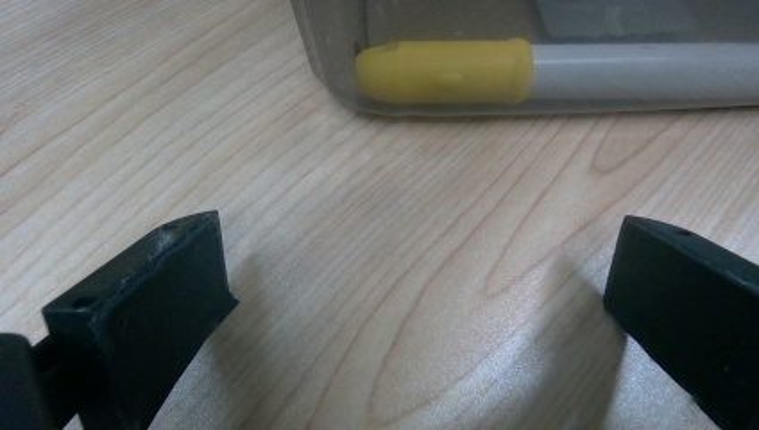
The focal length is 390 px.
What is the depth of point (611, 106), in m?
0.117
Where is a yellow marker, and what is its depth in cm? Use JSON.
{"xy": [473, 70], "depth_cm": 10.2}
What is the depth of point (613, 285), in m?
0.084
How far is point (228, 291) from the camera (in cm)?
9.2
